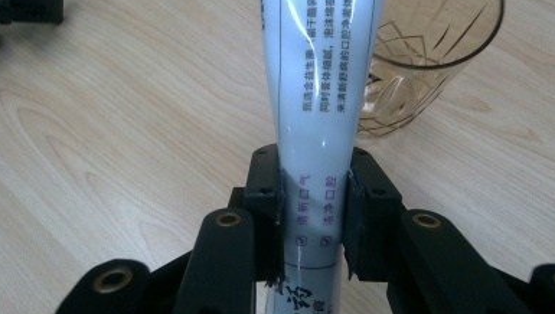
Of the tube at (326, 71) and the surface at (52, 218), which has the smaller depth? I'd say the tube at (326, 71).
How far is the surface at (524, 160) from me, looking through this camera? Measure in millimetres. Looks like 218 millimetres.
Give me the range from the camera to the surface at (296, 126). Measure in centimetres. Approximately 8.0 centimetres.
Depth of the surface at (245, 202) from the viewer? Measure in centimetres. The surface at (245, 202) sits about 7.7 centimetres away.
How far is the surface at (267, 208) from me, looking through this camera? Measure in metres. That's 0.077 metres.
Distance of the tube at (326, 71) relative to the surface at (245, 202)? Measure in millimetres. About 37 millimetres, straight-line.
